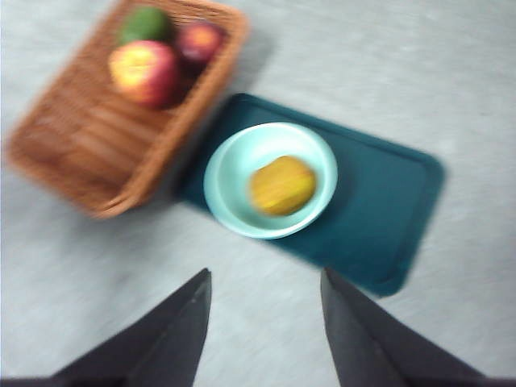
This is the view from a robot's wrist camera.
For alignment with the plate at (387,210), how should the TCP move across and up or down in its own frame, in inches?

4.9 inches right / 3.1 inches down

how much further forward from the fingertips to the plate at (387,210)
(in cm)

23.6 centimetres

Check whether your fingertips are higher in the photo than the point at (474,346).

Yes

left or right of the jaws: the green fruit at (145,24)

Left

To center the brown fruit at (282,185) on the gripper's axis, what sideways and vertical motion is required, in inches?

0.7 inches right / 1.9 inches down

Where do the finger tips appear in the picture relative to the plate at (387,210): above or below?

Below

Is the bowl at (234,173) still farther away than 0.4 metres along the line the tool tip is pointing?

No

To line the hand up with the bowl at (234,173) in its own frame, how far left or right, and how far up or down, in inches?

1.3 inches left / 1.9 inches down

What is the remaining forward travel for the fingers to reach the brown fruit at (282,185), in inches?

8.9 inches

